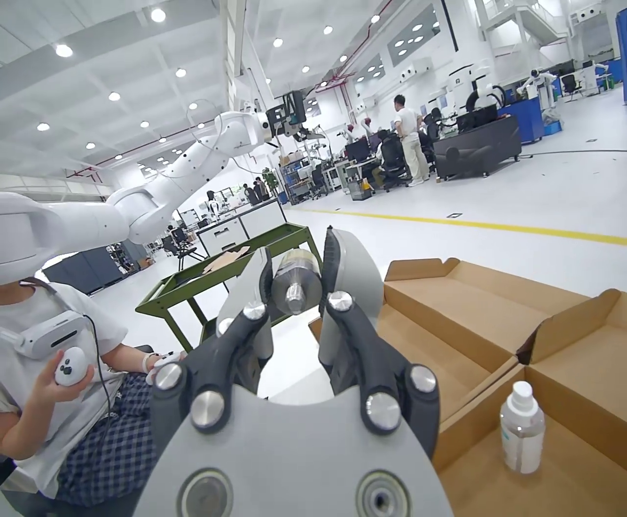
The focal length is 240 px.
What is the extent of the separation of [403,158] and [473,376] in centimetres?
506.9

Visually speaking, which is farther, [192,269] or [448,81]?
[448,81]

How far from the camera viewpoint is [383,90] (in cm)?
689.2

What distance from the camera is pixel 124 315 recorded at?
12.028 feet

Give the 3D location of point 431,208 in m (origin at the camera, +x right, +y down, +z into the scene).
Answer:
(1.618, -0.517, 2.918)

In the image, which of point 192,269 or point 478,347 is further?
point 192,269

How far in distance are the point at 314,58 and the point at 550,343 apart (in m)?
7.939

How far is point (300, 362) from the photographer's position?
557 mm

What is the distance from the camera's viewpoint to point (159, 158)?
7172mm

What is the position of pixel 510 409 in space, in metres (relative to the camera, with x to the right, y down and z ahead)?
(0.199, 0.153, 0.205)

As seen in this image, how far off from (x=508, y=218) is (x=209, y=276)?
7.971ft

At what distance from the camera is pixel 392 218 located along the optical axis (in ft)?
10.396

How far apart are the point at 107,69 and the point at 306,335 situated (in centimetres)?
559.7

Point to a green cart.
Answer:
(230, 273)

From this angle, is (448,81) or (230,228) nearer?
(230,228)

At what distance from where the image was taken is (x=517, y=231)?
172.4 centimetres

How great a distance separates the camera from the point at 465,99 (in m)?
3.512

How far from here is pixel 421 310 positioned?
464 mm
